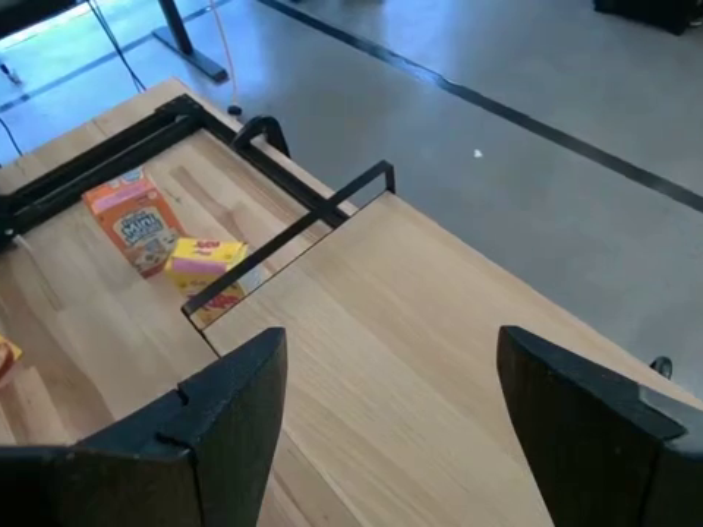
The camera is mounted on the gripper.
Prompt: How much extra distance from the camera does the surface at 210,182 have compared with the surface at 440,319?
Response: 13.6 inches.

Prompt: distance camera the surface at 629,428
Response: 2.4 inches.

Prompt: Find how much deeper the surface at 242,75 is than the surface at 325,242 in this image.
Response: 84.1 inches.

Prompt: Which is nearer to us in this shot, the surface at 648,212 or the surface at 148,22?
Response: The surface at 648,212.

